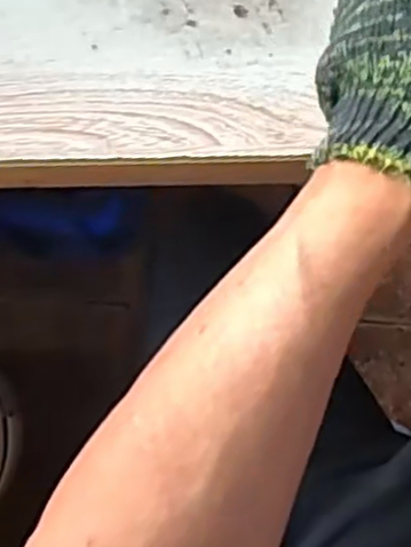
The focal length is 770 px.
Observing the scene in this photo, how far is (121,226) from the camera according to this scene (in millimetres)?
996

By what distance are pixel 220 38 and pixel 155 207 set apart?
61.5 centimetres

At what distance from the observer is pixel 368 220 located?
294 mm

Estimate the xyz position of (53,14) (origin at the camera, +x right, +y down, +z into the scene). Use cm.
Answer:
(-7.6, -12.9, 37.1)

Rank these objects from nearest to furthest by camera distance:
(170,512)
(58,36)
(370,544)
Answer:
1. (170,512)
2. (58,36)
3. (370,544)

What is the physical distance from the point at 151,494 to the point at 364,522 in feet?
0.64

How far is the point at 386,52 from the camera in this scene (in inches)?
11.67

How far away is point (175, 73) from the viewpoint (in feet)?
1.21

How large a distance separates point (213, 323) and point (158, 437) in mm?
47

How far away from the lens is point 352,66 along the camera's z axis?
0.31m

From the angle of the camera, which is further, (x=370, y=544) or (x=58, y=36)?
(x=370, y=544)

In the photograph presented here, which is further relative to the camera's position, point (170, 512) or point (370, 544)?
point (370, 544)

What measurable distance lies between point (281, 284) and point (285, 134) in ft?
0.30

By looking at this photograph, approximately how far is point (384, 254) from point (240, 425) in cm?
8.2

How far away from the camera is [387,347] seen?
3.594 ft

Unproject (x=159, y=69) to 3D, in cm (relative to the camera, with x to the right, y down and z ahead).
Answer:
(-2.2, -10.0, 36.7)

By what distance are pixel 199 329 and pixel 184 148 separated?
0.09m

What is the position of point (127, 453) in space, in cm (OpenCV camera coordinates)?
(-2.8, 6.4, 29.9)

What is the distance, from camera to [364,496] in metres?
0.45

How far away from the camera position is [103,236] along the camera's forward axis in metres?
1.01

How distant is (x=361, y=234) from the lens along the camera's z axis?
0.29 meters

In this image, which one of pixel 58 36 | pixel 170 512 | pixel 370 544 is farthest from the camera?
pixel 370 544
